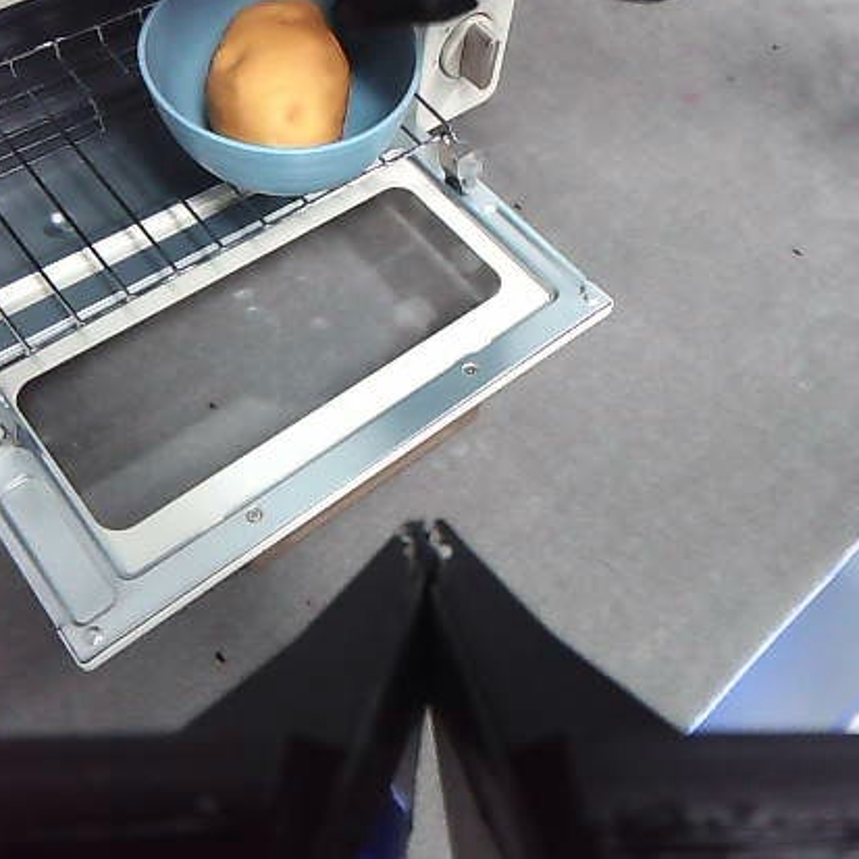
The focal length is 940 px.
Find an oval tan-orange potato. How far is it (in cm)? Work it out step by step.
Pixel: (279, 71)
Edge pixels: (209, 72), (350, 72)
Size in pixels = 350 − 209 = 141 px
True size ≈ 6.2 cm
Distance = focal length × true size / size in pixels = 940 × 6.2 / 141 = 41.3 cm
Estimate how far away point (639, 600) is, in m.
0.434
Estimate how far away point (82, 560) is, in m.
0.373
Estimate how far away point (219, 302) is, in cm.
50.7
